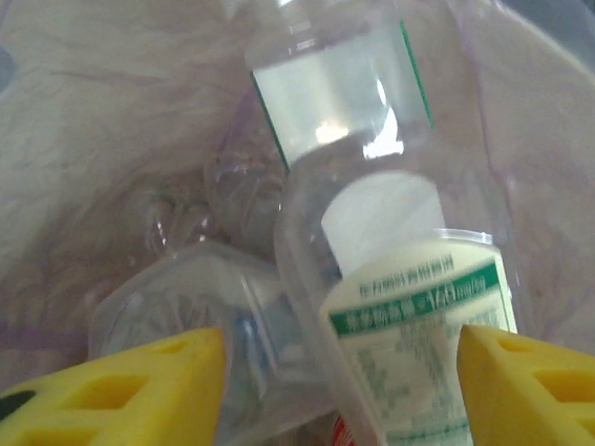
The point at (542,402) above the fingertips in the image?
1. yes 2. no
2
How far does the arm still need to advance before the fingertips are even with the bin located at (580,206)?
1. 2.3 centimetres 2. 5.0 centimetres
2
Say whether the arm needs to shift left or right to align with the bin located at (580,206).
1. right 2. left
1
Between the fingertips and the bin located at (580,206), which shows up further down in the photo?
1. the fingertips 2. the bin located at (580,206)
1
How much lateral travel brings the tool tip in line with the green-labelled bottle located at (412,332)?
1.7 centimetres to the right
